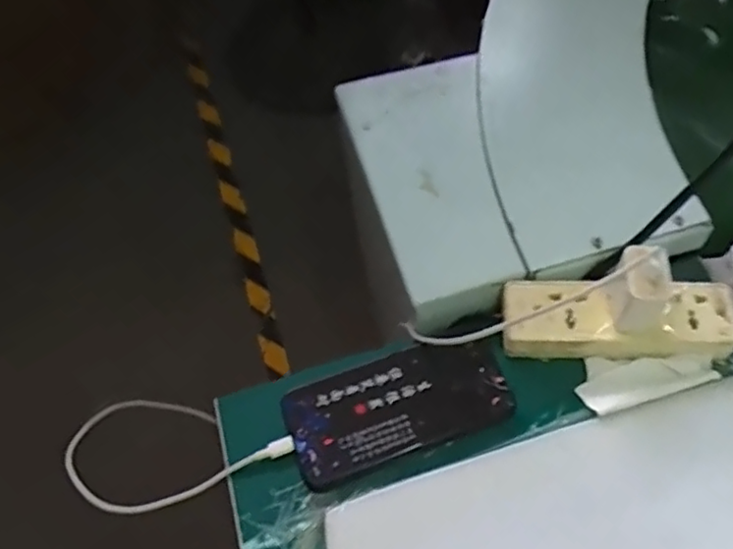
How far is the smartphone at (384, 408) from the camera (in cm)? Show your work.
Opposite edges: (294, 448), (499, 367)
Physical size across the line of sight ≈ 15.6 cm
Size in the image = √((499 - 294)² + (448 - 367)²) = 220 px
Focal length ≈ 650 px
Depth = focal length · physical size / size in the image = 650 · 15.6 / 220 = 46.1 cm
